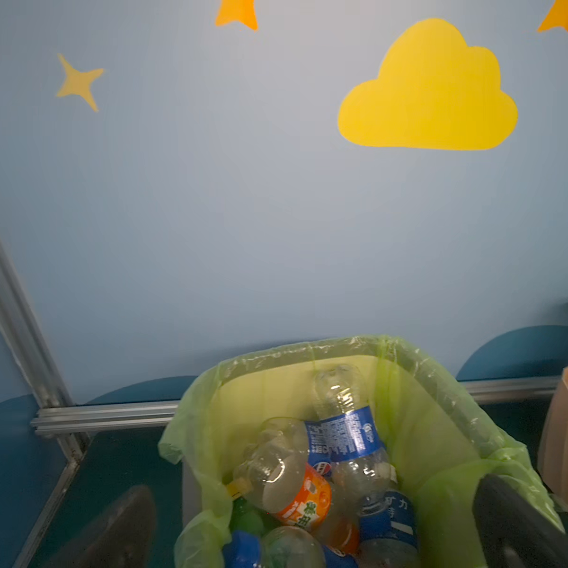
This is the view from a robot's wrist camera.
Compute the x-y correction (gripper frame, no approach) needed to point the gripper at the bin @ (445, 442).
right by 5.1 in, down by 5.7 in
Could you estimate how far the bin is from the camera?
11.6 in
